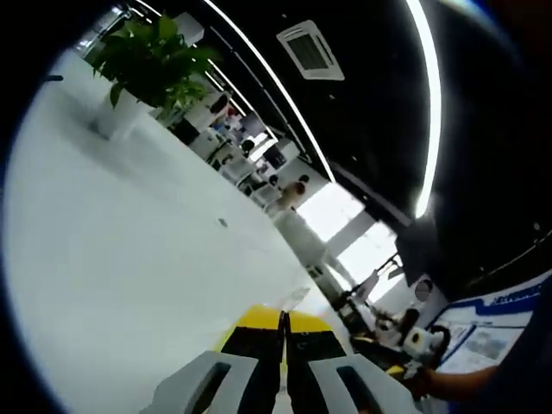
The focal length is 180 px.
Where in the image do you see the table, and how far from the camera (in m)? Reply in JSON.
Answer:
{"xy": [129, 259], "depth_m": 0.181}

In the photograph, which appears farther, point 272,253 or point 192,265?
point 272,253

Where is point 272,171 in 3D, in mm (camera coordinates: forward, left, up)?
(3978, 294, 1194)

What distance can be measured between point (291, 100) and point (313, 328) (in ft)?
13.968

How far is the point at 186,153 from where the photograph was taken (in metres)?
0.736

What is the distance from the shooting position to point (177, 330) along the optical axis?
0.573 feet

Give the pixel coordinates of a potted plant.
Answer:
(151, 65)

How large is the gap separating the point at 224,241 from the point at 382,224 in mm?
4975

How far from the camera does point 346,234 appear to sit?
194.26 inches

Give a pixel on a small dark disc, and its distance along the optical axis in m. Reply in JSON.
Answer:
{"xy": [222, 222], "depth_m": 0.571}

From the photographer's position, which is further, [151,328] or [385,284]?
[385,284]

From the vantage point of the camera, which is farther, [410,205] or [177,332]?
[410,205]

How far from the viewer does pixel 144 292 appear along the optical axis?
17.1cm

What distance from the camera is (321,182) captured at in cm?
596.1

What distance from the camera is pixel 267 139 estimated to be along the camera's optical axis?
6157 mm

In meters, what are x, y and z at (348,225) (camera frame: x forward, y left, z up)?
(5.012, -1.788, -0.029)

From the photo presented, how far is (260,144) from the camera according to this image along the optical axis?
6.144 m

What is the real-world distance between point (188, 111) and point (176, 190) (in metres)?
2.201

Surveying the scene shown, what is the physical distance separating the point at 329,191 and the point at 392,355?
5722 millimetres

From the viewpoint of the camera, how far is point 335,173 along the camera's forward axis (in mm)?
5375
